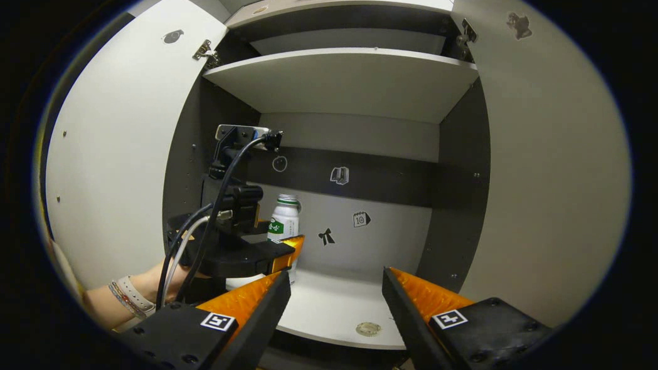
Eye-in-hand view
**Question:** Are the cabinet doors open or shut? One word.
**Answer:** Open

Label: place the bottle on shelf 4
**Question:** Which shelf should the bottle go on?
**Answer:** Shelf 4

**Question:** Along the viewing direction, how far away is point 465,132? [mm]
**Answer:** 253 millimeters

**Question:** How far back from the lens is point 384,132? [mm]
**Answer:** 436 millimeters

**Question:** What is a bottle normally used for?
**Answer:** Holding liquids

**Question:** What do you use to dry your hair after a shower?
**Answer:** A towel or hairdryer

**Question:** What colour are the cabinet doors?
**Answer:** The cabinet doors are white.

